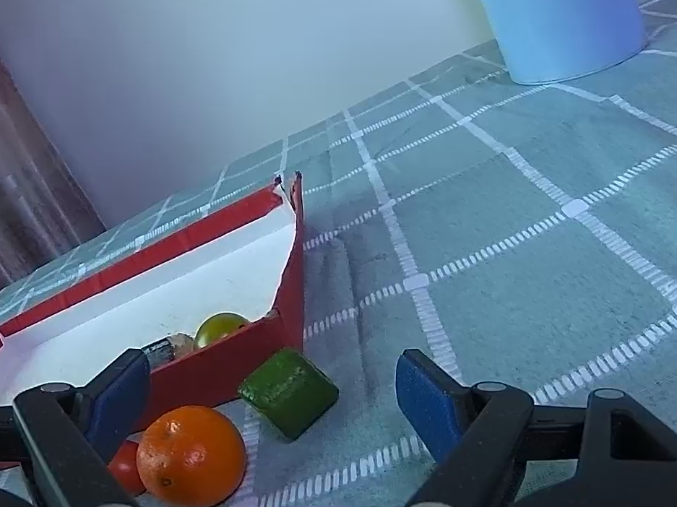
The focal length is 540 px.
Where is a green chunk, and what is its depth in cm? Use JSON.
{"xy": [285, 388], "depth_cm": 20.1}
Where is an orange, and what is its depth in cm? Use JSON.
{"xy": [193, 457], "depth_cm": 18.5}
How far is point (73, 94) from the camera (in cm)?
135.8
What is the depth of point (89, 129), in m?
1.40
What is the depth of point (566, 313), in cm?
18.5
